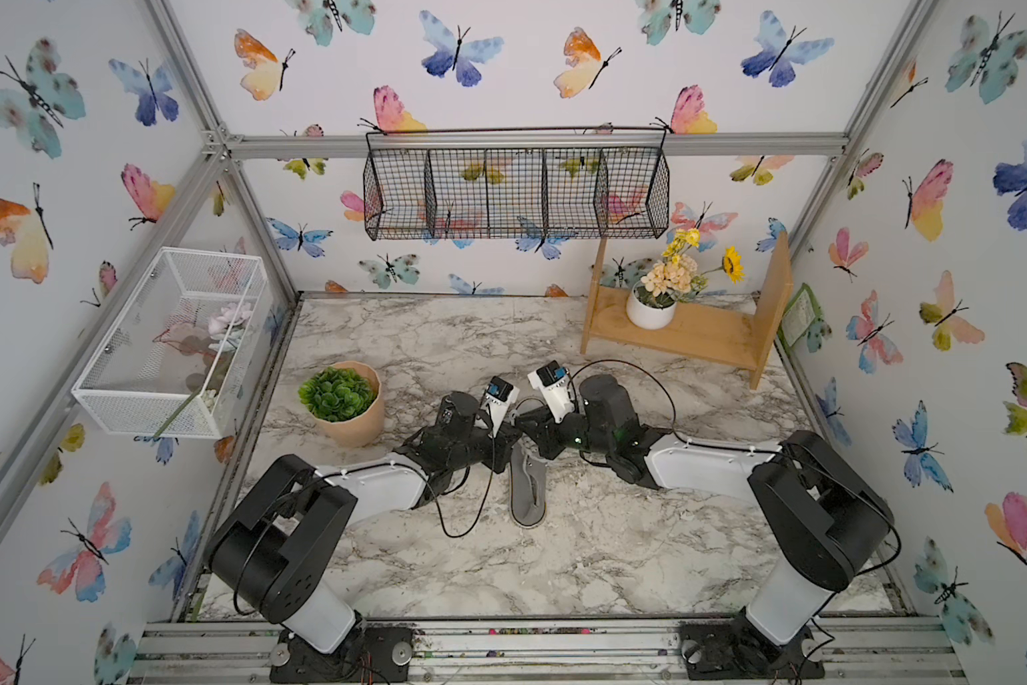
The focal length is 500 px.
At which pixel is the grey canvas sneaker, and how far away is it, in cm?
(528, 475), 89.2 cm
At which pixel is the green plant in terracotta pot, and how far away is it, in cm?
(346, 397), 90.5 cm
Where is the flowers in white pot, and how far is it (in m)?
(676, 278), 0.924 m
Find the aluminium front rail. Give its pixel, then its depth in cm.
(161, 657), 76.3 cm
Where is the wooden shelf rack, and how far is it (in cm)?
(742, 333), 106.5 cm
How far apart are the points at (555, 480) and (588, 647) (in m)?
0.269
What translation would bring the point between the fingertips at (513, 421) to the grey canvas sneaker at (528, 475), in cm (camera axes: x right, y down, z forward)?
2.6, 9.8, 1.4
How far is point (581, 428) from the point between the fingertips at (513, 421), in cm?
14.6
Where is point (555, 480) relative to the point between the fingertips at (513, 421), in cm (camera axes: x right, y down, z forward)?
7.9, 11.8, 5.7
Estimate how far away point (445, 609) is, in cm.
79.9
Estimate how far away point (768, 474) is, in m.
0.492
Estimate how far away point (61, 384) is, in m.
0.587
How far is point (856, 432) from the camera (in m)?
0.997
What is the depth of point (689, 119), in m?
0.945
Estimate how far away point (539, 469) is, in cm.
89.8
